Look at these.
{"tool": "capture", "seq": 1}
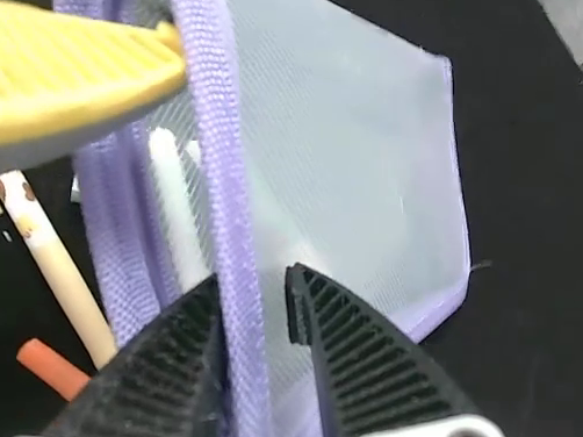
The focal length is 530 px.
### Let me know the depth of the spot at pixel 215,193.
11.0 centimetres.

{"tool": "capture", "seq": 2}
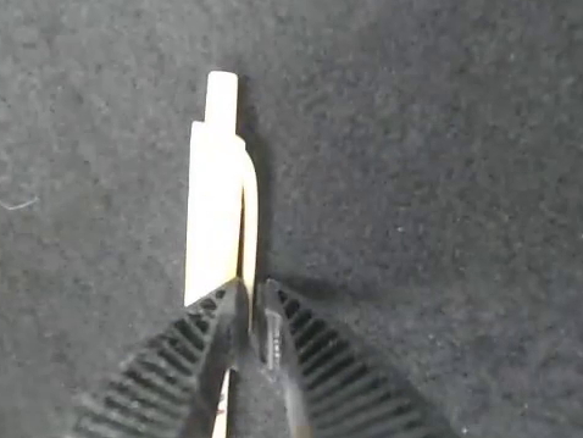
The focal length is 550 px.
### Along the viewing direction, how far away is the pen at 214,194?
12.6 centimetres.

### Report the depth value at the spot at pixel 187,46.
11.7 centimetres.

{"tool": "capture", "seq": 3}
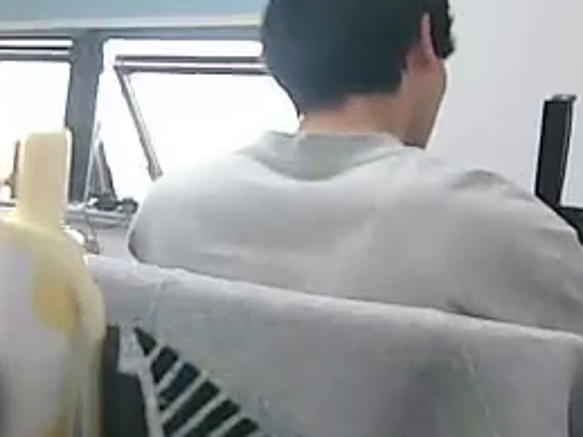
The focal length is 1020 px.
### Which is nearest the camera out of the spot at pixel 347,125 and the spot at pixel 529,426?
The spot at pixel 529,426.

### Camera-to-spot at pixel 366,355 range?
56.0 centimetres.

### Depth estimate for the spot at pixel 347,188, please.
76.9 centimetres.

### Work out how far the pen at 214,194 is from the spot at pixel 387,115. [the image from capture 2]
4.2 centimetres.

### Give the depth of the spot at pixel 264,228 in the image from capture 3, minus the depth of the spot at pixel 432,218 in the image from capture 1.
48.0 centimetres.

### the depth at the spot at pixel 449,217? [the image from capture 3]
72.6 centimetres.

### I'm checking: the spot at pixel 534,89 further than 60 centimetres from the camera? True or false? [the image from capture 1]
False.

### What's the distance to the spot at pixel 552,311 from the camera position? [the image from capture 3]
70.9 centimetres.

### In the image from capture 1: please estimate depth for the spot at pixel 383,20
32.0 centimetres.

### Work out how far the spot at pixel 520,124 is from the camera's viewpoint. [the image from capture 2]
11.0 centimetres.

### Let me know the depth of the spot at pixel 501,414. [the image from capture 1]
27.6 centimetres.

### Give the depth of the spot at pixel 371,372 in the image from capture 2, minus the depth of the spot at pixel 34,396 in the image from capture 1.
-9.7 centimetres.

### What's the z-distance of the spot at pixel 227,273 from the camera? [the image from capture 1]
11.1 centimetres.

